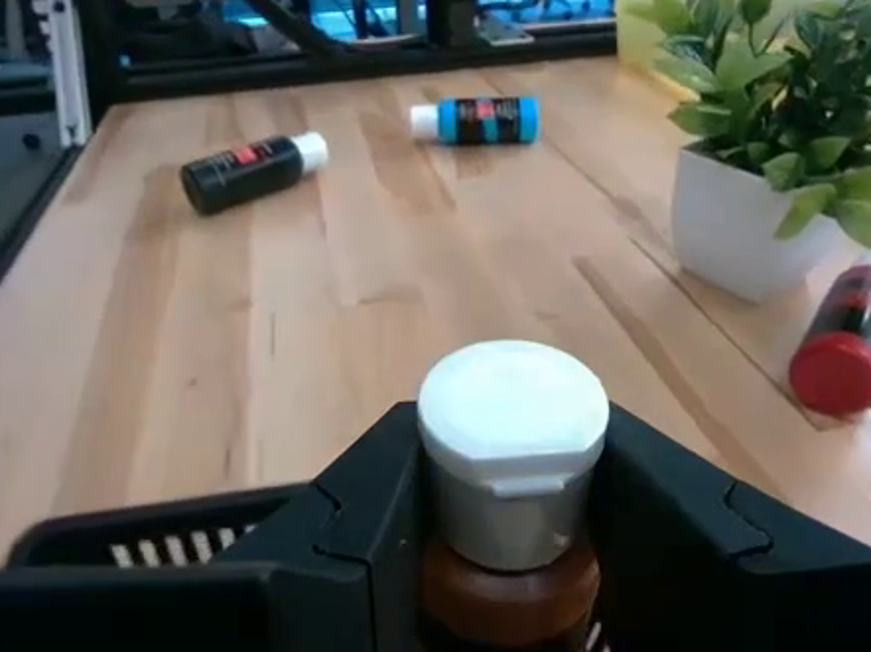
What size is the white cap @ x=511, y=450 along its longest edge in cm? Return JSON.
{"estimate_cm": 3.4}
Any idea how wide the white cap @ x=511, y=450 is in cm? Return JSON.
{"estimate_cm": 2.3}
